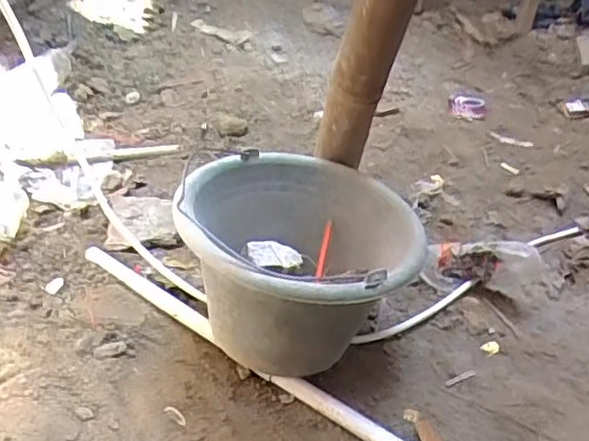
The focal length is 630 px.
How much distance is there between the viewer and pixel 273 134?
1.083 meters

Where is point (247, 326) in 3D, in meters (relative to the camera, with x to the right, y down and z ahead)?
(-0.046, 0.105, 0.620)

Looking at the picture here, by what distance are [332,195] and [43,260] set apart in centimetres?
37.1

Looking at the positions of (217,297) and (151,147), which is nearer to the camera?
(217,297)

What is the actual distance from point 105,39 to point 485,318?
869 millimetres

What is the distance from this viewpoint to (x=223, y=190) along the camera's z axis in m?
0.709

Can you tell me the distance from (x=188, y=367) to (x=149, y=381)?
0.044 meters

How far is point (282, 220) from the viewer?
2.471 ft

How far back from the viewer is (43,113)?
984 mm

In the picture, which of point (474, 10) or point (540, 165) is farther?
point (474, 10)

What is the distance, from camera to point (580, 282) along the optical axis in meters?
0.879

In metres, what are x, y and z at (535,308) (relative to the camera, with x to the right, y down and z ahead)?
(0.320, 0.117, 0.834)

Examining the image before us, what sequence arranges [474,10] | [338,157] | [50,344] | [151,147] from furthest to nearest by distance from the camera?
[474,10]
[151,147]
[338,157]
[50,344]

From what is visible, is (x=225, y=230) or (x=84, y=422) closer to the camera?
(x=84, y=422)

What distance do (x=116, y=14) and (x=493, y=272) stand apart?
0.918m

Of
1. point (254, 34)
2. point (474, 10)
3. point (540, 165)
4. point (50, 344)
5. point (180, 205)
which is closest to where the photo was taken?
point (180, 205)

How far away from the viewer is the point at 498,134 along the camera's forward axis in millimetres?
1192

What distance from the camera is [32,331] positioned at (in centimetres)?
70.1

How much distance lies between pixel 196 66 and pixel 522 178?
0.624 metres

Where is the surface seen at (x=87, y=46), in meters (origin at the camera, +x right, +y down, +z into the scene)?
(-0.384, -0.322, 1.188)

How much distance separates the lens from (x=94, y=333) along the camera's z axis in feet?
2.293

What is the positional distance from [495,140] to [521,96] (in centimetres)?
21.0

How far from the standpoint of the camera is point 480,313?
2.620ft
